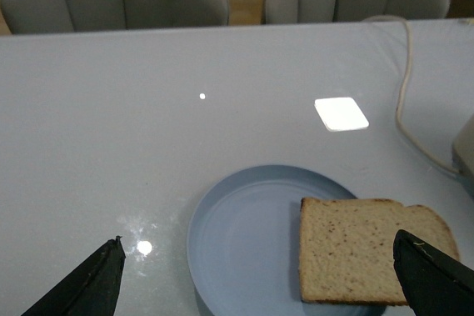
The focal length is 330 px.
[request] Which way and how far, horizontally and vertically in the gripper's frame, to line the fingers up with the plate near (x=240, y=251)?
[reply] 0.5 in right; 6.9 in down
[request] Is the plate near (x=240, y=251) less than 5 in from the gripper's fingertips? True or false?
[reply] False
